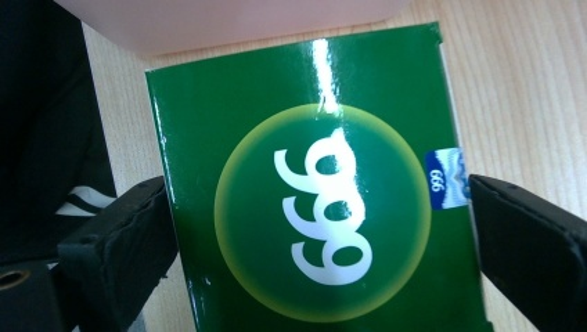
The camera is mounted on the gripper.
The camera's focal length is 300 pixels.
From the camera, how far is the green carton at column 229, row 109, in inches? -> 3.0 inches
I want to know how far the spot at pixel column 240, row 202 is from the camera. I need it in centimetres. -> 7.4 centimetres
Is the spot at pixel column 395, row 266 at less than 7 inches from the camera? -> Yes
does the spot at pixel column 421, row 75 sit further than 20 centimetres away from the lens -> No
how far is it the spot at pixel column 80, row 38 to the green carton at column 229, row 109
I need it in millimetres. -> 180 millimetres
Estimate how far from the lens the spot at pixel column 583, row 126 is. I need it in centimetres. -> 16.5 centimetres
